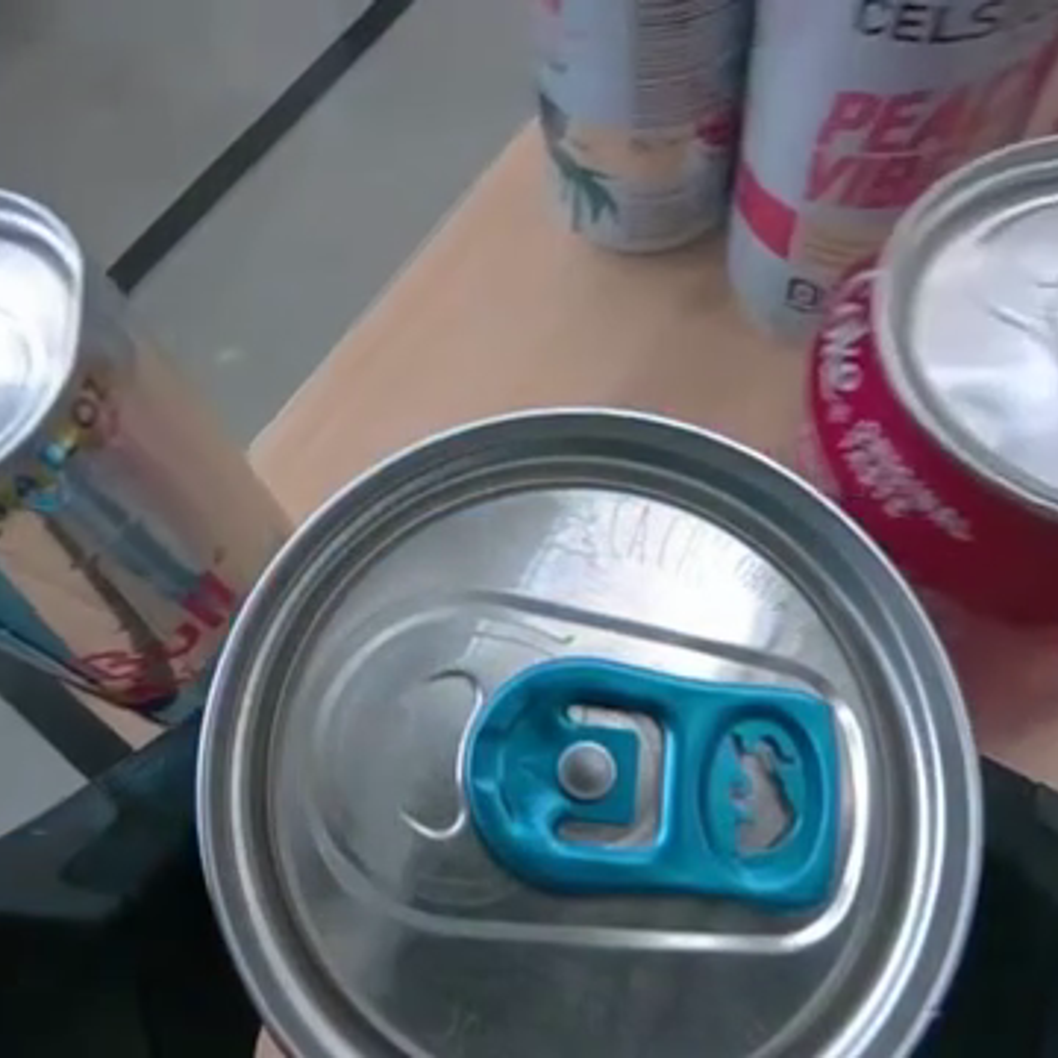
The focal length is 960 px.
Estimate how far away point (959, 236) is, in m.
0.115
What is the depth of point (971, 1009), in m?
0.065
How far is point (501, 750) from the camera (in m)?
0.070
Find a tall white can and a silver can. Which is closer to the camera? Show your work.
Tall white can: pixel (894, 83), depth ≈ 17.1 cm
Silver can: pixel (595, 812), depth ≈ 6.9 cm
Comparison: 6.9 < 17.1
Closer to the camera: silver can
